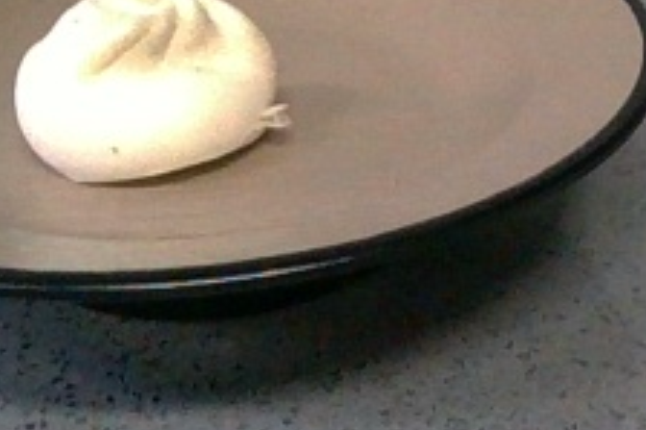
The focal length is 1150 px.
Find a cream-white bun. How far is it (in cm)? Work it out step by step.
Position in the image: (151, 82)
Opposite edges: (15, 104), (272, 52)
Apparent span = √((272 - 15)² + (104 - 52)²) = 262 px
Actual span ≈ 5.9 cm
Distance from the camera = focal length × actual span / apparent span = 1150 × 5.9 / 262 = 25.9 cm
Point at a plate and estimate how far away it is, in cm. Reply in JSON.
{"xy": [465, 62], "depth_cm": 31.5}
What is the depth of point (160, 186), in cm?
26.8
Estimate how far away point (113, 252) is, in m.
0.20
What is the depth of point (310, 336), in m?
0.26
